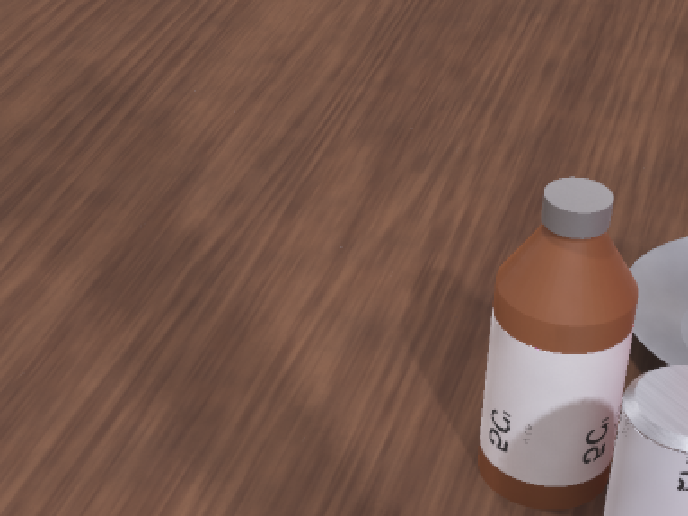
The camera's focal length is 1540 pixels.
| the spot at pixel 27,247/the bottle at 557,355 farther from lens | The spot at pixel 27,247. |
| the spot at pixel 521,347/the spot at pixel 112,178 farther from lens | The spot at pixel 112,178. |
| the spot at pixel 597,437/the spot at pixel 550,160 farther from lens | The spot at pixel 550,160. |
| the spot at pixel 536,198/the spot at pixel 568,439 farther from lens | The spot at pixel 536,198. |
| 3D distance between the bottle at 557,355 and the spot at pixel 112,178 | 39.5 centimeters. |
